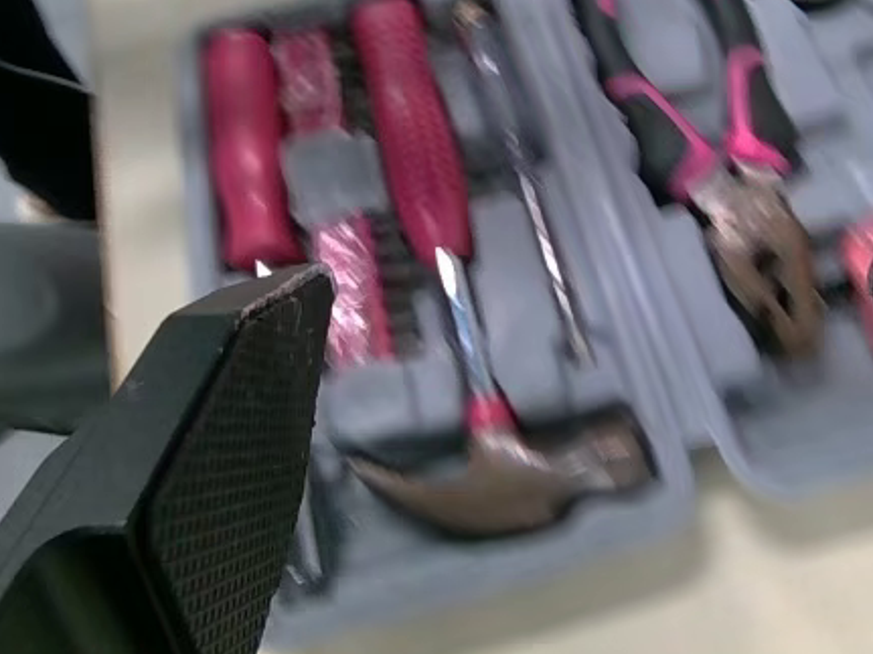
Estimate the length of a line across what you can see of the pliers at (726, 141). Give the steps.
Physical size: about 4.9 cm
Edges: (642, 175), (789, 116)
Size in pixels = sqrt((789 - 642)^2 + (175 - 116)^2) = 158 px
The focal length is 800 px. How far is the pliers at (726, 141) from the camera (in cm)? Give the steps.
Distance = focal length * physical size / size in pixels = 800 * 4.9 / 158 = 24.8 cm
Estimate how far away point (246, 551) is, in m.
0.07
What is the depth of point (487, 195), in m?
0.24
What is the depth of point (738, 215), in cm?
22.7
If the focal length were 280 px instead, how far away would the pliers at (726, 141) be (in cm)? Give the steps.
Distance = focal length * physical size / size in pixels = 280 * 4.9 / 158 = 8.7 cm
